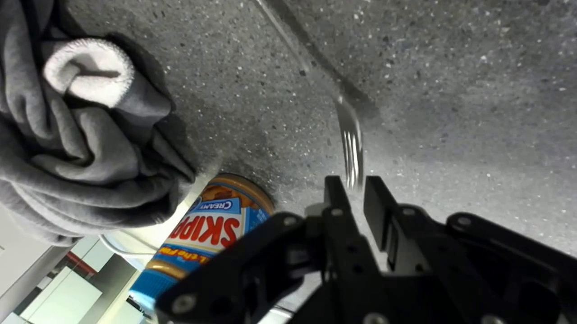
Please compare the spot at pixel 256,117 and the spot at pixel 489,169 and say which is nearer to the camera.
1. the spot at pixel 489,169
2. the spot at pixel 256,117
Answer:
1. the spot at pixel 489,169
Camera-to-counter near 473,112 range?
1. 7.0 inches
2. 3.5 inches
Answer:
1. 7.0 inches
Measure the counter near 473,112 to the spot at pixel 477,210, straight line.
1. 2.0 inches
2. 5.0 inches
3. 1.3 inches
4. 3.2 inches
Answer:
4. 3.2 inches
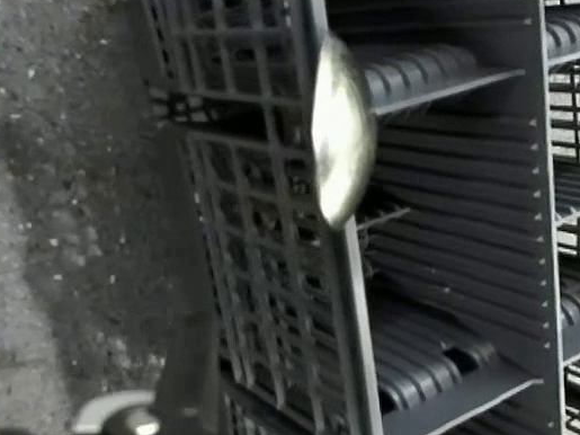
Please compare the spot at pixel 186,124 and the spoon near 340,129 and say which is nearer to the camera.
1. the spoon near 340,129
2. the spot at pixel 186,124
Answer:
1. the spoon near 340,129
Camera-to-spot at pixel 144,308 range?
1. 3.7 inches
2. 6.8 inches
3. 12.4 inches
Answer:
3. 12.4 inches
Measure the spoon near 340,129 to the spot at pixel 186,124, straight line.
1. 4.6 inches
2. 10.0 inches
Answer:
1. 4.6 inches
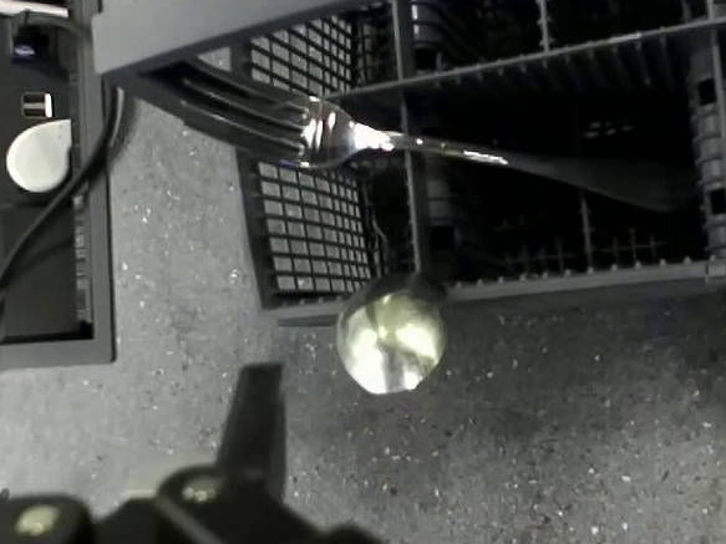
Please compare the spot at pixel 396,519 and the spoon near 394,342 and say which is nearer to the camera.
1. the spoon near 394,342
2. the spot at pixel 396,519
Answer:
1. the spoon near 394,342
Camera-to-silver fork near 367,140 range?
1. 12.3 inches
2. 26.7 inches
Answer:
1. 12.3 inches
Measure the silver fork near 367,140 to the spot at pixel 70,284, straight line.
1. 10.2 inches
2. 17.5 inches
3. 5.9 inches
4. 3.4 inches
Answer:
1. 10.2 inches
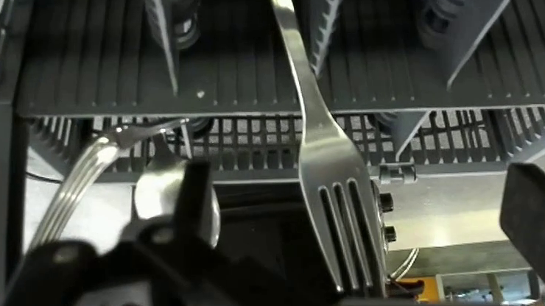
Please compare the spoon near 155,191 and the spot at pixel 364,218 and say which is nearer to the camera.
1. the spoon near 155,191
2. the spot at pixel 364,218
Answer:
2. the spot at pixel 364,218
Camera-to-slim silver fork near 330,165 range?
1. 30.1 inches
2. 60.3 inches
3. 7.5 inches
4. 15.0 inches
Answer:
3. 7.5 inches
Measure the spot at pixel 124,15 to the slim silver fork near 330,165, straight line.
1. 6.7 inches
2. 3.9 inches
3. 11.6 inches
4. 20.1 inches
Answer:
2. 3.9 inches
